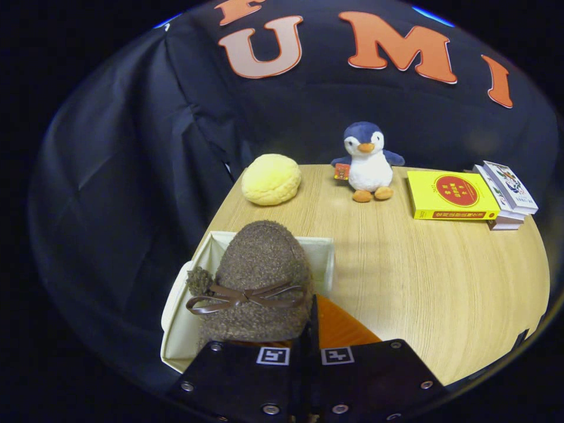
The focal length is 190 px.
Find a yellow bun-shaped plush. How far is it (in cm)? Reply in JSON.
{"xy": [271, 179], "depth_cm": 47.5}
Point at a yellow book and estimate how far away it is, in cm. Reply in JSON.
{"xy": [450, 196], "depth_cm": 41.0}
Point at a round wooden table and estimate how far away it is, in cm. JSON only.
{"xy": [425, 281], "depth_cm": 33.1}
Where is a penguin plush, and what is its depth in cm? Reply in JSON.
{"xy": [369, 161], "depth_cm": 44.5}
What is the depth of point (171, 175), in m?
0.65
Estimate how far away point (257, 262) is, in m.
0.14
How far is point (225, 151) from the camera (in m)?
0.80
